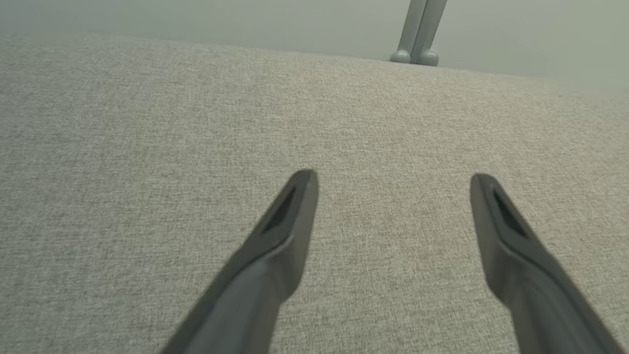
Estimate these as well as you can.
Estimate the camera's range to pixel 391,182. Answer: Roughly 22 cm
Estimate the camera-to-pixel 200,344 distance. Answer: Roughly 7 cm
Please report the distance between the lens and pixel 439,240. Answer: Roughly 19 cm
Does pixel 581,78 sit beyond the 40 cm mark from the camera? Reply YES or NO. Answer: YES
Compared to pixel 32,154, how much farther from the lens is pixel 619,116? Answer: Roughly 12 cm
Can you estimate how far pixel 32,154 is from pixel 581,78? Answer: Roughly 80 cm
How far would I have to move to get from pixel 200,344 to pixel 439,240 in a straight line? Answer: Roughly 15 cm
